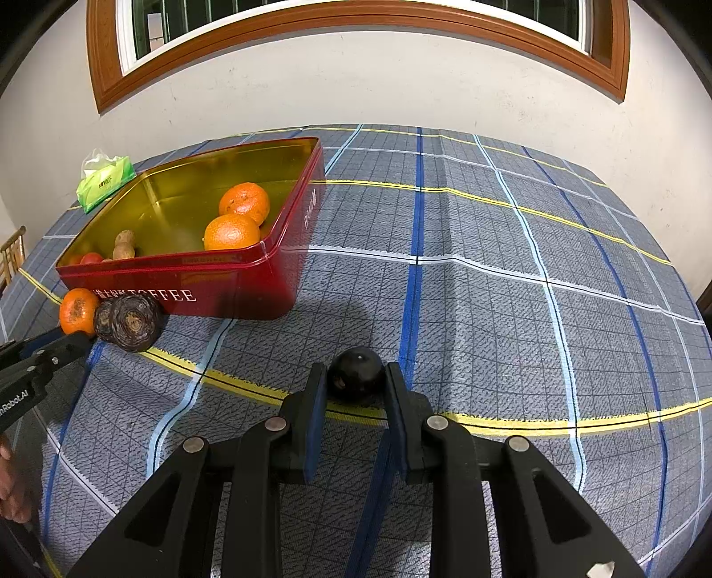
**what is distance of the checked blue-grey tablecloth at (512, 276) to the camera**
Roughly 17.3 centimeters from the viewpoint.

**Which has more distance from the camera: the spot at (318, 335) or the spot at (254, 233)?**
Probably the spot at (254, 233).

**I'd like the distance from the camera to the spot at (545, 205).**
About 24.5 centimeters from the camera.

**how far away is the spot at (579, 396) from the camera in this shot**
Around 11.1 centimeters.

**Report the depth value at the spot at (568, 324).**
Somewhere near 14.3 centimeters.

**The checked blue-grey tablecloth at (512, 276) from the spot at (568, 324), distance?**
Straight line: 5.5 centimeters.

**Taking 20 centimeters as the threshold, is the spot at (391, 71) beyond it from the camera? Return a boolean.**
True

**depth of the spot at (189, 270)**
Estimated at 12.3 centimeters.

